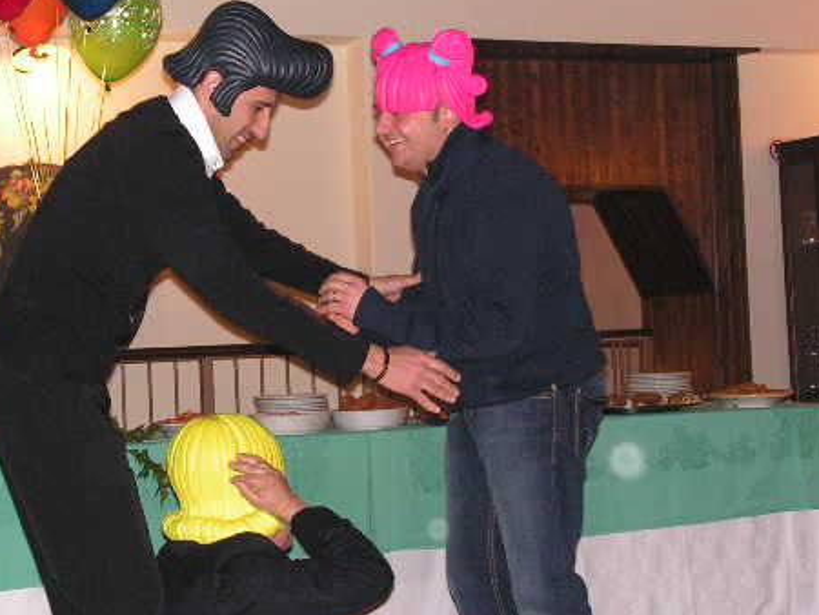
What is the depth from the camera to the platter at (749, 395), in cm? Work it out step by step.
Opposite edges: (707, 395), (792, 395)
Physical size across the view ≈ 28.5 cm
Apparent size = 792 - 707 = 85 px
Focal length ≈ 1850 px
Depth = focal length * physical size / apparent size = 1850 * 28.5 / 85 = 620.3 cm
